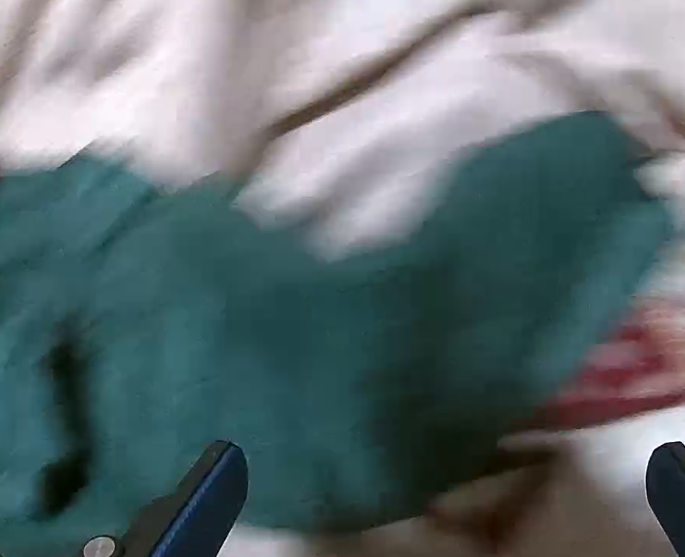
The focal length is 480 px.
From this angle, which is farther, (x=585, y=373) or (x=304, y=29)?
(x=304, y=29)

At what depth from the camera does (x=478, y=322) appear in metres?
0.231

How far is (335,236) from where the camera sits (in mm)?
315

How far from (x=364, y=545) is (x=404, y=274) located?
0.461ft

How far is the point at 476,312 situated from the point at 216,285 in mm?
128

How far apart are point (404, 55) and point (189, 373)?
0.247m

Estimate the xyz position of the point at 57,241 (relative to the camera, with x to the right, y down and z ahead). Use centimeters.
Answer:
(-20.3, -2.9, 29.1)

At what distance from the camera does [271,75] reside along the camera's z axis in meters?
0.300

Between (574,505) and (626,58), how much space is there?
0.298 metres

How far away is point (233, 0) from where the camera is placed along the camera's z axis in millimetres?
260

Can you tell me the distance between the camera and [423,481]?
8.19 inches

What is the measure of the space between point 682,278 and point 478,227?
0.146 metres

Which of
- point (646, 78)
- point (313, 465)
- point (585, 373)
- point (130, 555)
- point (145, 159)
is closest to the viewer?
point (130, 555)

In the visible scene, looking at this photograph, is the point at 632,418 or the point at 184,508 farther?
the point at 632,418

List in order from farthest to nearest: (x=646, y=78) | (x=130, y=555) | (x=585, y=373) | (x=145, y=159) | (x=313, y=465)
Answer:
(x=145, y=159) > (x=646, y=78) > (x=585, y=373) > (x=313, y=465) > (x=130, y=555)

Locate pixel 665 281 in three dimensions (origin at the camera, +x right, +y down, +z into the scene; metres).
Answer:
(0.204, 0.000, 0.253)

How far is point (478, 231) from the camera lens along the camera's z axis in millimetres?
250

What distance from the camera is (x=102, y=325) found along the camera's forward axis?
0.253 meters

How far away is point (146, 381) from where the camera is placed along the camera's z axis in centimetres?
22.5

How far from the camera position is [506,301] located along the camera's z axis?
0.234 metres

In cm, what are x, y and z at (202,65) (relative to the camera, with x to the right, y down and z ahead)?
(-10.0, -14.2, 29.0)

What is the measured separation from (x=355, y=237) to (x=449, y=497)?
0.562 ft
